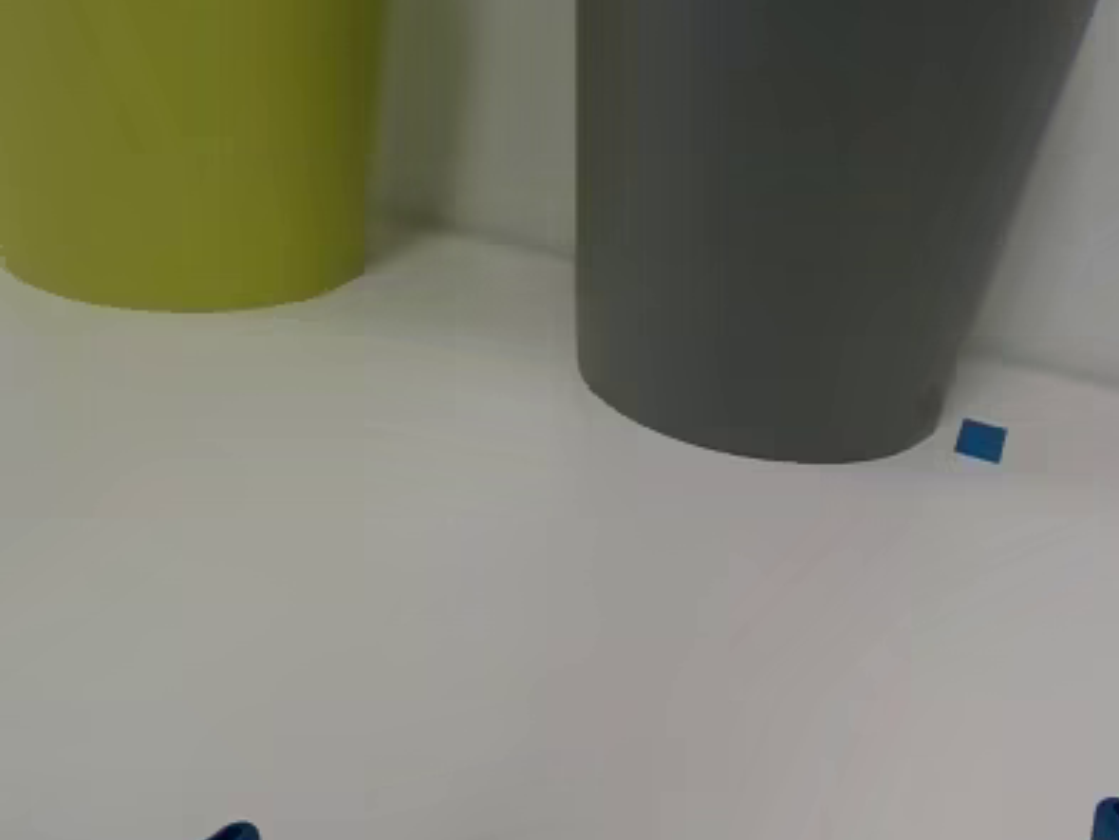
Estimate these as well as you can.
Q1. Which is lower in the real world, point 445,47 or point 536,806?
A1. point 536,806

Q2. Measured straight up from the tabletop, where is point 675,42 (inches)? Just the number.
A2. 5.5

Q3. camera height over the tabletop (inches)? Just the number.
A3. 7.2

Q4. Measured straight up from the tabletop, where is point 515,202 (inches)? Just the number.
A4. 0.9

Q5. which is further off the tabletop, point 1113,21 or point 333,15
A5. point 1113,21

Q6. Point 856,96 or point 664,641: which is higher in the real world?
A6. point 856,96

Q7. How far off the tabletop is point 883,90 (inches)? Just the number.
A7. 5.4

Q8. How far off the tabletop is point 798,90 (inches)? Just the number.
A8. 5.2

